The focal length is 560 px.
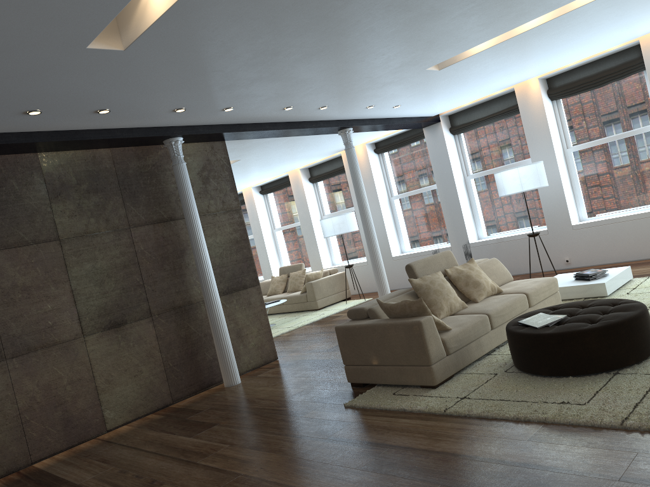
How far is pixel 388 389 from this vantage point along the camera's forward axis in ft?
15.8

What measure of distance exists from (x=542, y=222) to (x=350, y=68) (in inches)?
205

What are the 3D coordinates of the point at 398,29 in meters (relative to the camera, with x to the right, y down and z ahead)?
(0.63, -1.84, 4.82)

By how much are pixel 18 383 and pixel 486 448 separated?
4232mm

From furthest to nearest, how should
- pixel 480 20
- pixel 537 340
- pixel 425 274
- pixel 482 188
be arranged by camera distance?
pixel 482 188
pixel 425 274
pixel 480 20
pixel 537 340

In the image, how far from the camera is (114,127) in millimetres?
5723

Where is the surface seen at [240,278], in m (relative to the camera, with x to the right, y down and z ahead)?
(-1.06, 0.44, 7.06)

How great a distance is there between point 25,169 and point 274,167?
6.23m

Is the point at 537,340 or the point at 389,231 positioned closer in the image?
the point at 537,340

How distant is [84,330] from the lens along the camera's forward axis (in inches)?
224

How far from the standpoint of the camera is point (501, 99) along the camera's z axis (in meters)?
9.42

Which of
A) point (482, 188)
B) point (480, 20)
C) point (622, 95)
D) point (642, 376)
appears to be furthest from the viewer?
point (482, 188)

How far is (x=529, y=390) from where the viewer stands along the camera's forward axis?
399cm

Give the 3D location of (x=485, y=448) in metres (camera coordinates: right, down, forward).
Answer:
(0.94, 1.20, 3.29)

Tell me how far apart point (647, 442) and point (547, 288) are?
10.7ft

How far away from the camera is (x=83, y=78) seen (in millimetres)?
4226

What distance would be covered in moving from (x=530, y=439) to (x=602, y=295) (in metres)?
3.61

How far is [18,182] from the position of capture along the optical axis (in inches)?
215

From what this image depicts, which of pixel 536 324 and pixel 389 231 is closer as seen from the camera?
pixel 536 324

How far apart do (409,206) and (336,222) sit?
1.63 m

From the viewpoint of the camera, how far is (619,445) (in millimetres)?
2946

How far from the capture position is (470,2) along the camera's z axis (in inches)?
181
